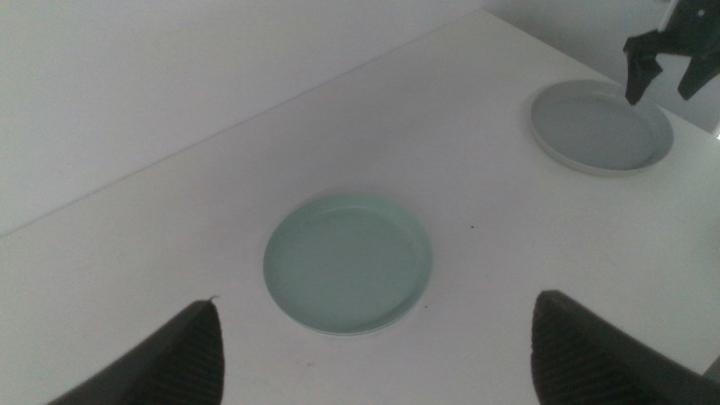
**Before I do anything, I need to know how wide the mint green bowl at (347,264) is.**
0.185 m

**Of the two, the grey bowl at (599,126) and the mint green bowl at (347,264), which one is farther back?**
the grey bowl

